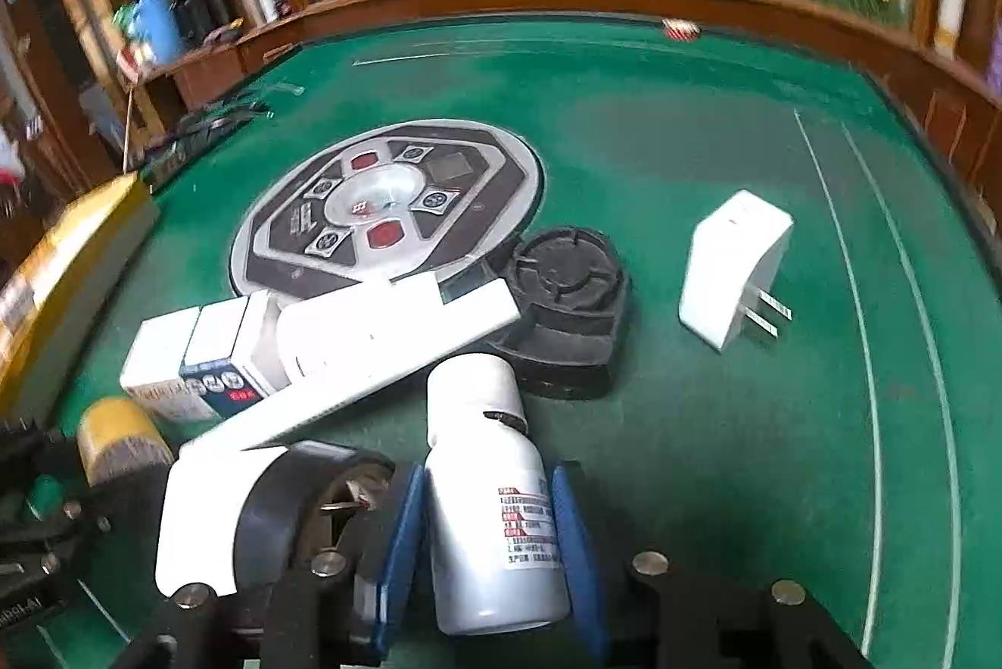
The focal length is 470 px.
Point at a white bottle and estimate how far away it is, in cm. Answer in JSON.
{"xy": [497, 569], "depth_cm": 8.7}
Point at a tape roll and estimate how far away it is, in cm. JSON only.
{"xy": [119, 439], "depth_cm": 13.4}
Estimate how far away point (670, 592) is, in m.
0.066
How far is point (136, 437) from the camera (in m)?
0.140
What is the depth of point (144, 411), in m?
0.159
